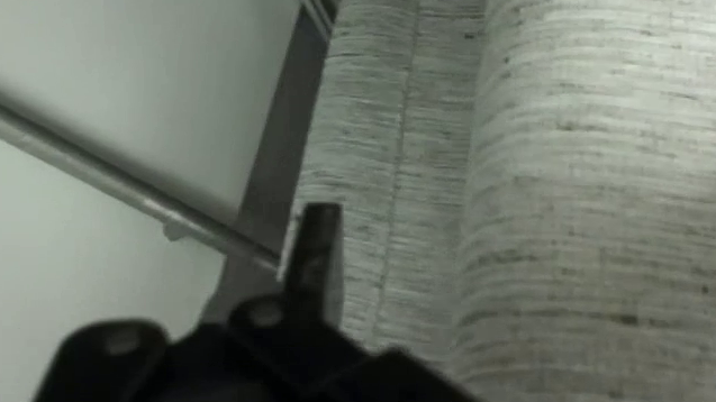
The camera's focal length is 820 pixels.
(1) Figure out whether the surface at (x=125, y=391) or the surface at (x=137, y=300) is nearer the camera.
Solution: The surface at (x=125, y=391)
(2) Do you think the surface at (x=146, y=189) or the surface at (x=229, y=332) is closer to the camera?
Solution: The surface at (x=229, y=332)
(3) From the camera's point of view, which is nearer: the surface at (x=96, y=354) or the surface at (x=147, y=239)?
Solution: The surface at (x=96, y=354)
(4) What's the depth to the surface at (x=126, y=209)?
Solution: 1.47 m
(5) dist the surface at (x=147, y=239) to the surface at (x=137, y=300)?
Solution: 0.11 m
